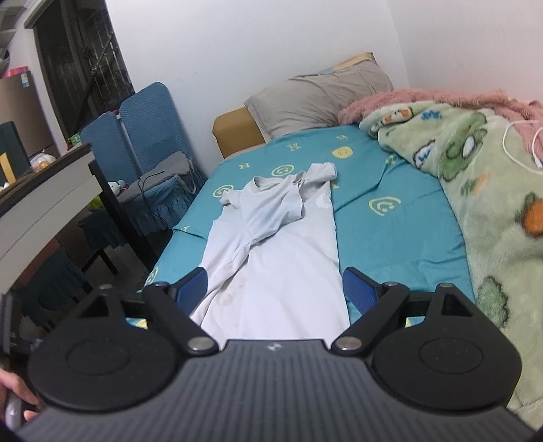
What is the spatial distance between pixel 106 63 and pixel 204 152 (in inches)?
38.44

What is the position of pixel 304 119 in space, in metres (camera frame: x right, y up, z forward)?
(0.122, 0.391, 1.031)

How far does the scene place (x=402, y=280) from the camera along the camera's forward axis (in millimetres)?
319

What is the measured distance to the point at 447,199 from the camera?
429 mm

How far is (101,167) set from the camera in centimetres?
135.9

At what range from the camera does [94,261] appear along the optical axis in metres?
1.553

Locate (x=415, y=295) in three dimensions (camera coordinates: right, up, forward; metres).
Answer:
(0.056, -0.034, 0.086)

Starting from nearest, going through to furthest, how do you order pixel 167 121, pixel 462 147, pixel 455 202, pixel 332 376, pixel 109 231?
pixel 332 376
pixel 455 202
pixel 462 147
pixel 109 231
pixel 167 121

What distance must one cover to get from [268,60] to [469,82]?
94.8 cm

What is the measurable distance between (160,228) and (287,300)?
1.075 m

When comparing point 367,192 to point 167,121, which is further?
point 167,121

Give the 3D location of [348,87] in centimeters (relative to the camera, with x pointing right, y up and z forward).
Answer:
(32.0, 54.7, 100.0)

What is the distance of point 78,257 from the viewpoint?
137.9cm

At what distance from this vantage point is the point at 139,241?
3.054 feet

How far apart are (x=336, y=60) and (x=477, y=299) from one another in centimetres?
124.3

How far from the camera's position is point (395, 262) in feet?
1.189

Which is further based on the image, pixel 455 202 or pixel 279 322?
pixel 455 202

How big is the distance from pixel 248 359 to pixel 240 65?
1.368 m

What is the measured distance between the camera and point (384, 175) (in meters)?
0.598

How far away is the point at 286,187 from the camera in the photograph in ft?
2.036

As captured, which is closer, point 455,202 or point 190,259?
point 455,202

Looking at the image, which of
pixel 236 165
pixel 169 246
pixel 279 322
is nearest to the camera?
pixel 279 322

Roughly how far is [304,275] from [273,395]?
33.2 cm
